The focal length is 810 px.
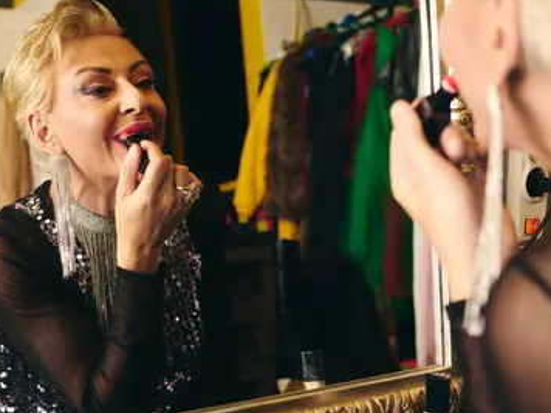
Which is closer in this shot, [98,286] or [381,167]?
[98,286]

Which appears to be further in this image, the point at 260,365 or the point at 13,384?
the point at 260,365

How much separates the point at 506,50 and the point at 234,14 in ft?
1.27

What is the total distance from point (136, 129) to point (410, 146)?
27cm

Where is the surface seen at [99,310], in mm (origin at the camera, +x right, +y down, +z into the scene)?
(-166, 98, 756)

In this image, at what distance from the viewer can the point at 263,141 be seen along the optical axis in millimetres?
886

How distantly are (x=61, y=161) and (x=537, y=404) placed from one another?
470 millimetres

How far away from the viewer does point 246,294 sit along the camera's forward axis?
866 millimetres

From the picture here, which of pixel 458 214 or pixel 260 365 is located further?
pixel 260 365

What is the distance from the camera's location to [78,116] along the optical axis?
2.45 ft

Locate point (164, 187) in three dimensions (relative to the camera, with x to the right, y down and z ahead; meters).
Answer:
(-0.11, -0.02, 0.79)

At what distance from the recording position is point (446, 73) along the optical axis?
0.96 metres

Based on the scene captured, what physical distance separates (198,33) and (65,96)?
0.53ft

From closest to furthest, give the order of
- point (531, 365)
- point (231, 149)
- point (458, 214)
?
point (531, 365), point (458, 214), point (231, 149)

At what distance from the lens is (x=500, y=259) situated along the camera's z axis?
1.99 feet

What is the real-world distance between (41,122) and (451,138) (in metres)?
0.37

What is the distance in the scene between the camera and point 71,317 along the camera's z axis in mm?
748

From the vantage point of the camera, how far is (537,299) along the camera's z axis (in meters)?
0.49

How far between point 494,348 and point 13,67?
49cm

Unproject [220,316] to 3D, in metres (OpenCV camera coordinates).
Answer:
(-0.06, 0.12, 0.85)

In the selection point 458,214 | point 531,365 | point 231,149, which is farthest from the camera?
point 231,149

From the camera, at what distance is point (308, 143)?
3.08ft

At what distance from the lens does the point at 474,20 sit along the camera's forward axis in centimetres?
57
